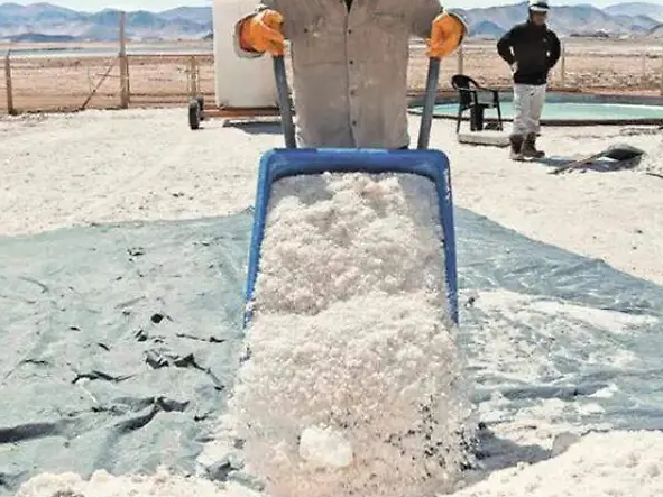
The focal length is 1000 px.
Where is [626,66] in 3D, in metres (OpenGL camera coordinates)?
(11.83, 7.29, -39.70)

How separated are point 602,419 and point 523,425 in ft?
1.03

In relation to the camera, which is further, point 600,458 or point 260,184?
point 260,184

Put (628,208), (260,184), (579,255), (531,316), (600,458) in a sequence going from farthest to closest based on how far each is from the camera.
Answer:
1. (628,208)
2. (579,255)
3. (531,316)
4. (260,184)
5. (600,458)

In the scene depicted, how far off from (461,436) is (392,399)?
0.33m

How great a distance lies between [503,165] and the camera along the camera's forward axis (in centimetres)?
1015

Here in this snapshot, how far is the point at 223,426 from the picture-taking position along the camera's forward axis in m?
3.67

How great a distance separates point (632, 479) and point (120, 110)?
1549 centimetres

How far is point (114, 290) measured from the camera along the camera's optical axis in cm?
539

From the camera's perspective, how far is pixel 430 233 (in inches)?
131

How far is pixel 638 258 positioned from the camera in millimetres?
6291

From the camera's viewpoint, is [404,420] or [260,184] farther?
[260,184]

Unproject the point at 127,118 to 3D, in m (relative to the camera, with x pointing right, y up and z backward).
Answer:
(-3.11, 1.99, -15.51)

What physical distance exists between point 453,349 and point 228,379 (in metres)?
1.38

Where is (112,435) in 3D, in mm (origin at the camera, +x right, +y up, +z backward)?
(-781, -671, -3635)

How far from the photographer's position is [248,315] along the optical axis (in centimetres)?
321

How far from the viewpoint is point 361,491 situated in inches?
107

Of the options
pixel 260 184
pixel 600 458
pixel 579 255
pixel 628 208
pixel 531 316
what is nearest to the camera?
pixel 600 458

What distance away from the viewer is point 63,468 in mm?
3392

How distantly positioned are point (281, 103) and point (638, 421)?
1786 mm

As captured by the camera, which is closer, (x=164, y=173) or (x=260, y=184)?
(x=260, y=184)

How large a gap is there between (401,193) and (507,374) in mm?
1153

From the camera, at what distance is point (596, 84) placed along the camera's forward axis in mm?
27682
